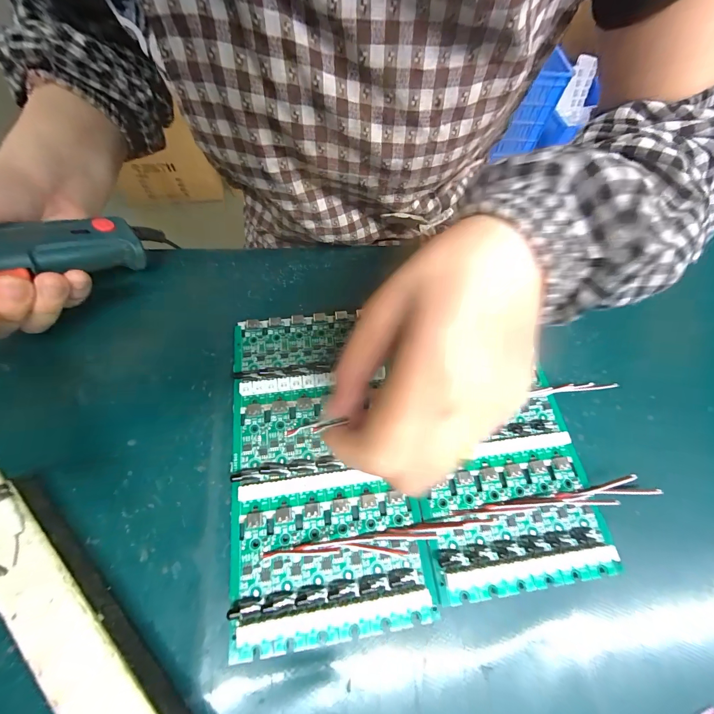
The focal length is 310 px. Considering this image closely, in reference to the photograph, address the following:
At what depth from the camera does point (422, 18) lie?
0.147m

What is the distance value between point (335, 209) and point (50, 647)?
0.290 m

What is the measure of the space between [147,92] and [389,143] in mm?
249

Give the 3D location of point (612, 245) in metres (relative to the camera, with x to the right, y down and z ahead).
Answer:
(0.113, -0.049, 0.137)

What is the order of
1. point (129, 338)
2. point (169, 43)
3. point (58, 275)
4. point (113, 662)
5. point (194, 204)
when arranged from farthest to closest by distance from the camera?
point (194, 204)
point (129, 338)
point (58, 275)
point (169, 43)
point (113, 662)

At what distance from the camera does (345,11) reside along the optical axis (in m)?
0.144

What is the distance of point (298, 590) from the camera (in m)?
0.162

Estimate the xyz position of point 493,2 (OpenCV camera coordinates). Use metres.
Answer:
(0.058, -0.152, 0.133)

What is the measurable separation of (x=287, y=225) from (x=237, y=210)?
1.282m

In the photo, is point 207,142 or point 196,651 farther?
point 207,142

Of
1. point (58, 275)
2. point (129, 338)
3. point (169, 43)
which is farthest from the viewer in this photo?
point (129, 338)

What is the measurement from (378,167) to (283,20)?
8.1 cm

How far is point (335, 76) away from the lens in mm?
166

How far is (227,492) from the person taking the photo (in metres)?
0.183

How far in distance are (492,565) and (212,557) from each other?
0.499 ft

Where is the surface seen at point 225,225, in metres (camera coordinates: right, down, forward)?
(-0.565, -0.567, 1.336)

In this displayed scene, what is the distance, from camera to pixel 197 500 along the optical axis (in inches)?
7.12

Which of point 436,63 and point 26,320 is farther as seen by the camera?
point 26,320

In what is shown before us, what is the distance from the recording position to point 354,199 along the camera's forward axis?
24.2 centimetres

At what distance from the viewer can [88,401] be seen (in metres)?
0.202

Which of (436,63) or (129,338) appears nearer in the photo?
(436,63)

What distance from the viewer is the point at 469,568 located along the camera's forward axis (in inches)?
6.61

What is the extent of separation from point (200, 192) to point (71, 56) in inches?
45.91
